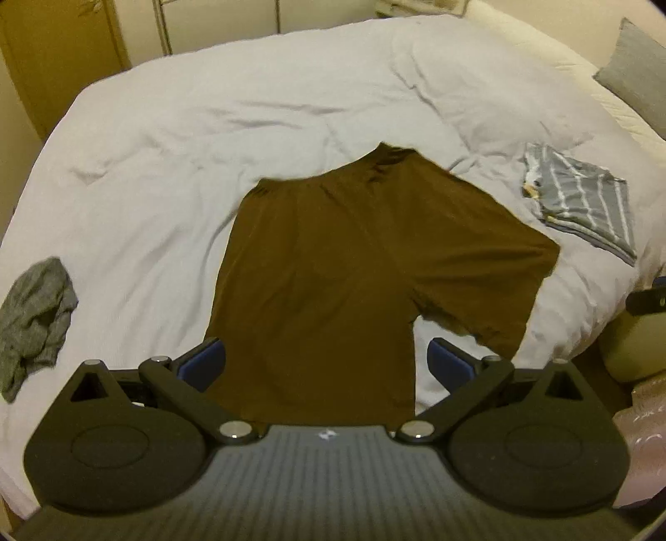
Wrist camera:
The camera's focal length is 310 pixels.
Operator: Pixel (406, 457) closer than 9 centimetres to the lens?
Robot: yes
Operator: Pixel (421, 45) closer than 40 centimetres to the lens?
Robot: no
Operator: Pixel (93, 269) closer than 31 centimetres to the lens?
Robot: no
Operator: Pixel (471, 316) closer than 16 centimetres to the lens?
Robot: no
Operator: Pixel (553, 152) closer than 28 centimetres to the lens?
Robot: no
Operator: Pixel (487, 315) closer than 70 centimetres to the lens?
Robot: yes
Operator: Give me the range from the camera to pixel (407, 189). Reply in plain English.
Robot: It's 51.9 centimetres away.
